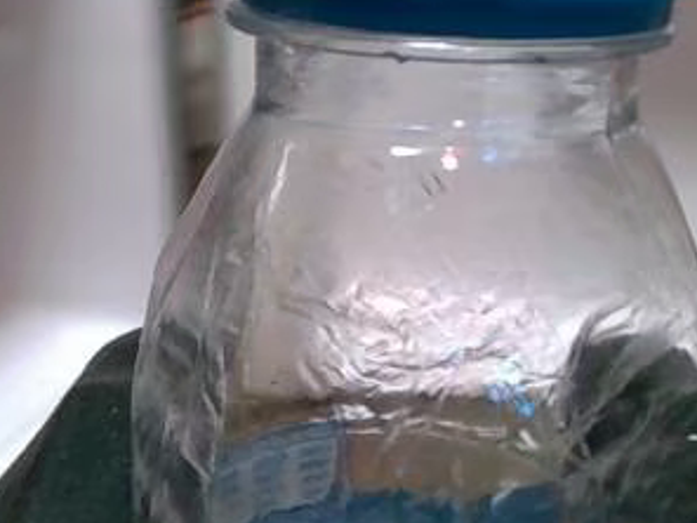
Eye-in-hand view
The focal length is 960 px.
Question: depth of the spot at column 580, row 15
Answer: It's 6 centimeters away.

Question: what is distance between the spot at column 69, row 279 and the spot at column 580, row 15
Answer: Just about 52 centimeters.

Question: Any idea how far the spot at column 64, row 439 is from the spot at column 486, row 15?
Answer: Estimated: 4 centimeters.

Question: Is the spot at column 545, row 57 more than 20 centimeters from where the picture was taken? Write 1 for yes and 0 for no.
Answer: 0

Question: need distance the spot at column 78, row 253 to the spot at column 67, row 309
Answer: Somewhere around 4 centimeters.

